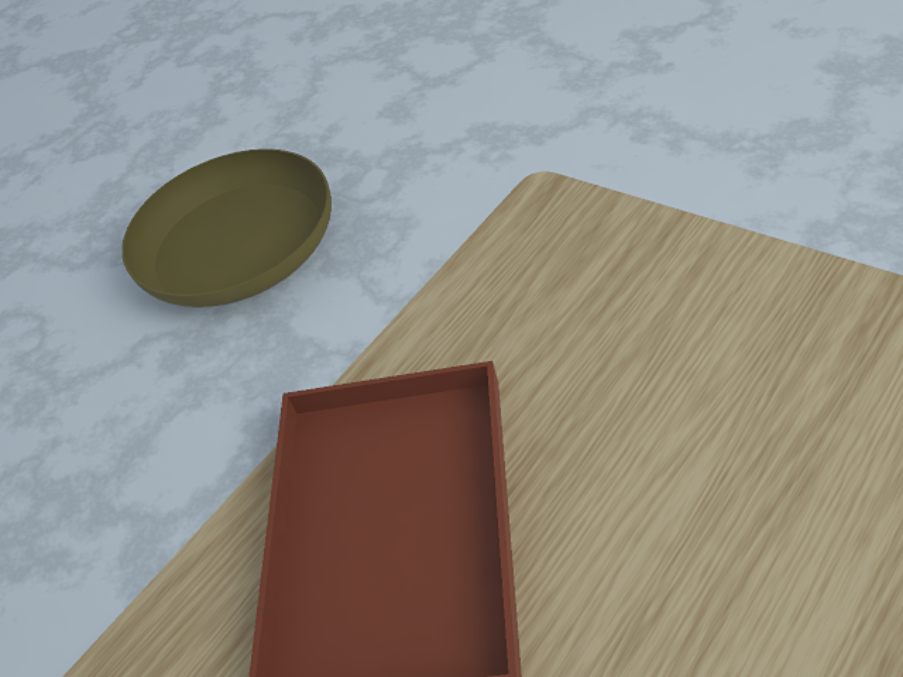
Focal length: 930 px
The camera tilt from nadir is 43°.
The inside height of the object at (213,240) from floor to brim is 2.1 cm.
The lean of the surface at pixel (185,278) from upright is 90°.
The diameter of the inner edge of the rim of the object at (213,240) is 13.7 cm.
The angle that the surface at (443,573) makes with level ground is 0°.
